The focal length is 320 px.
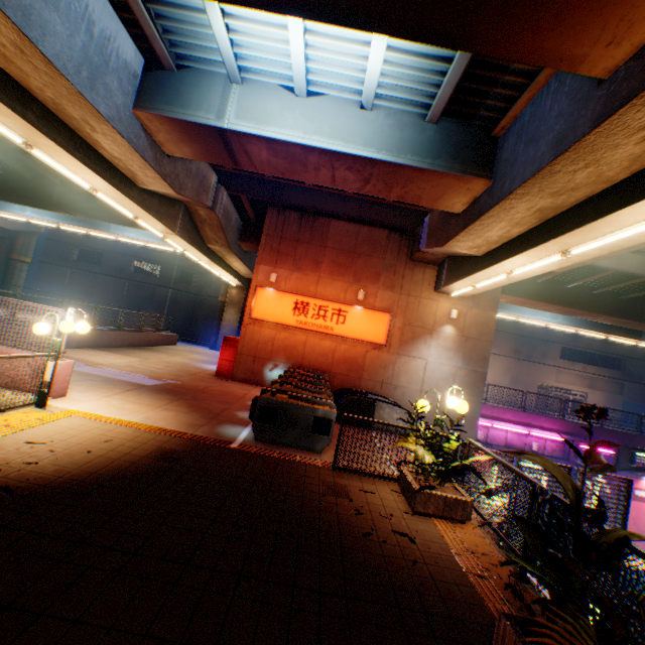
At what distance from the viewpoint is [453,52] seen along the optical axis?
6773 mm

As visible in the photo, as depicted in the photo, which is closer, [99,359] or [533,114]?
[533,114]

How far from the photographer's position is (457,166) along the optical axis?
852 centimetres

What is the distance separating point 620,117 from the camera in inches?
190

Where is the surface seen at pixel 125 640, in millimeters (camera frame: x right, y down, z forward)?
(-1574, 2540, 2576)

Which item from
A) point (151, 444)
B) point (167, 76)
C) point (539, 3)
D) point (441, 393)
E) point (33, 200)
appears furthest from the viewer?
point (33, 200)

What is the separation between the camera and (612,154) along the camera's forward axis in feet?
18.3

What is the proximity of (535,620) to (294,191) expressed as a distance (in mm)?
16687

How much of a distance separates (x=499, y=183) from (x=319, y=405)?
23.2ft

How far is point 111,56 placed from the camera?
24.5ft

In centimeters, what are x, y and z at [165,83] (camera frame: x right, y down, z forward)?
(-416, -636, 857)

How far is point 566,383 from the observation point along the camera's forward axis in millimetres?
41031

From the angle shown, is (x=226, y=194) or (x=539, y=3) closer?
(x=539, y=3)

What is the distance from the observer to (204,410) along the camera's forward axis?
9.45 metres

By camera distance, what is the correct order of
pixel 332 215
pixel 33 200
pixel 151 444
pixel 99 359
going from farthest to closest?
pixel 33 200 > pixel 332 215 > pixel 99 359 > pixel 151 444

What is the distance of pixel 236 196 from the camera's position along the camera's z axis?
1723 centimetres

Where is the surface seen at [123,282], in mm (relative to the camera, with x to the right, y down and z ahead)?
(-25054, -5011, 40594)

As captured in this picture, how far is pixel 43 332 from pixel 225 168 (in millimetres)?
9866

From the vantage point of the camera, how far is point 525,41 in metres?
4.84

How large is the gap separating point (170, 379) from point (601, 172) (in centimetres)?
1414

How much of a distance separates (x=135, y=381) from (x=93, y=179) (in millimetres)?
6675

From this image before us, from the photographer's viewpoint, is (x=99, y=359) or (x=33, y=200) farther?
(x=33, y=200)

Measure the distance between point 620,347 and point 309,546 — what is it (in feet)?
175
